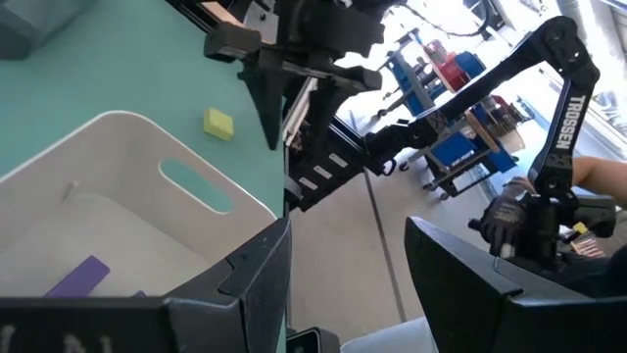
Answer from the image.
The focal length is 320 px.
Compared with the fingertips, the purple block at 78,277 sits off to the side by 14 cm left.
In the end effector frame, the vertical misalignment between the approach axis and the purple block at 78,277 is 5 cm down.
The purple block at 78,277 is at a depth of 17 cm.
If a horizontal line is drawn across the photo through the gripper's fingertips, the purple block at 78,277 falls below it.
